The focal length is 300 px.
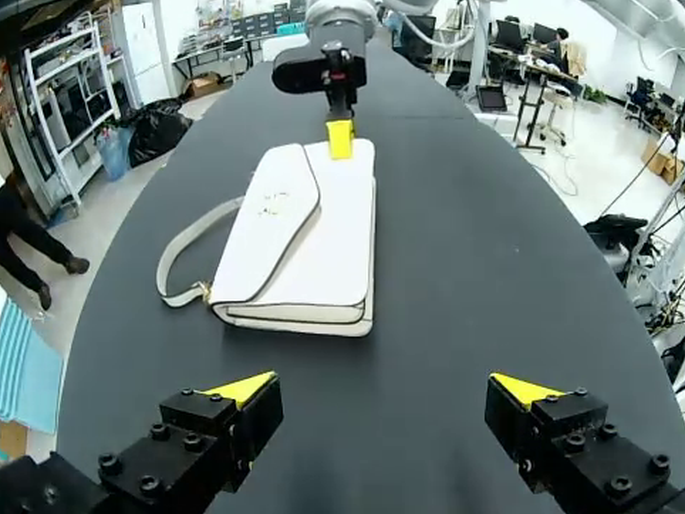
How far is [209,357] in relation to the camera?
24.6cm

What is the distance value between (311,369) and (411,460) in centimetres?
10.7

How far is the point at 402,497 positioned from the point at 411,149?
46.8 centimetres

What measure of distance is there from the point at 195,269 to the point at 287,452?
0.23 metres

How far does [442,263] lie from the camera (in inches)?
11.64

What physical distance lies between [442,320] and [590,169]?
2.72 meters

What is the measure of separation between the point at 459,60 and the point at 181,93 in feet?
15.32

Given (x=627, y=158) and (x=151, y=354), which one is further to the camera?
(x=627, y=158)

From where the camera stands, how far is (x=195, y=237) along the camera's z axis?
0.36 metres

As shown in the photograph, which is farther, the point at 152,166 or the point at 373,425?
the point at 152,166

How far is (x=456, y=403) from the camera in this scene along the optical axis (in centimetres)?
19.9

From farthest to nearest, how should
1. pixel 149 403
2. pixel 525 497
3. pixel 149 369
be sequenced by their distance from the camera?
1. pixel 149 369
2. pixel 149 403
3. pixel 525 497

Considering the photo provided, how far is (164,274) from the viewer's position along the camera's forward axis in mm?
319

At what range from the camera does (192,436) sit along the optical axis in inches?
2.50

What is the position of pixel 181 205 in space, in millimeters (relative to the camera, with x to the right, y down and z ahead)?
(-255, -83, 421)

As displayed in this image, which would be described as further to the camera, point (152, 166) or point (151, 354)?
point (152, 166)

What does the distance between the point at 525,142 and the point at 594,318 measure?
242.1 centimetres

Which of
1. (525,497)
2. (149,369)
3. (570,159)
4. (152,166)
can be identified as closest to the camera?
(525,497)

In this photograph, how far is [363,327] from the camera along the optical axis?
213mm

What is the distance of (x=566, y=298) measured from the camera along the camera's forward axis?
0.25m

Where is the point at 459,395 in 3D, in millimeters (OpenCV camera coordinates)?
(89, 108, 204)

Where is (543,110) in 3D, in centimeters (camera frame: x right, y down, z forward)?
(221.1, -174.9, 257.2)

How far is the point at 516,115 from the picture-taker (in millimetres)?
1737
